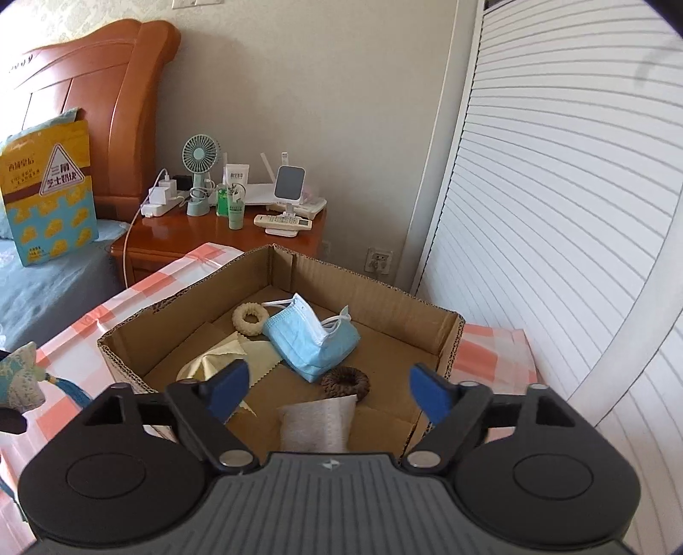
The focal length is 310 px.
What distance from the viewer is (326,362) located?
285mm

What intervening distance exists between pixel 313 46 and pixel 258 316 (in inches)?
31.36

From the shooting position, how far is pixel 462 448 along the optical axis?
61 mm

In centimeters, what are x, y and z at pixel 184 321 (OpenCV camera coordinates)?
(-15.1, 3.0, 30.4)

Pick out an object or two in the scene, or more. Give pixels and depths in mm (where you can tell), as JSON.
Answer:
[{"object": "dark ring", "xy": [346, 382]}, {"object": "cardboard box", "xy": [384, 299], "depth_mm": 358}]

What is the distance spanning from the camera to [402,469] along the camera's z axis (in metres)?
0.053

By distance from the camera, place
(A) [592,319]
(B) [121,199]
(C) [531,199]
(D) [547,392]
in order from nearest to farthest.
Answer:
(D) [547,392], (A) [592,319], (C) [531,199], (B) [121,199]

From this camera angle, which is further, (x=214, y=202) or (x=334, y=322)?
(x=214, y=202)

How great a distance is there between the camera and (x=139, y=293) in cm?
38.6

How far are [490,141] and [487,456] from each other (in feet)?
2.398

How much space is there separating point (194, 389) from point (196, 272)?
399 millimetres

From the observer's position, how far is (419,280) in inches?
39.97

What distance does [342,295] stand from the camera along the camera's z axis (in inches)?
15.03

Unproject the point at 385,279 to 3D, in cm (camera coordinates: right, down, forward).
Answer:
(19.2, -4.4, 110.7)

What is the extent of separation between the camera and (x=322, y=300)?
399mm

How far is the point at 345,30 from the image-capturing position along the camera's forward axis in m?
0.667

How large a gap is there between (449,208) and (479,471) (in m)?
0.874

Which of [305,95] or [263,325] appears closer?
[263,325]
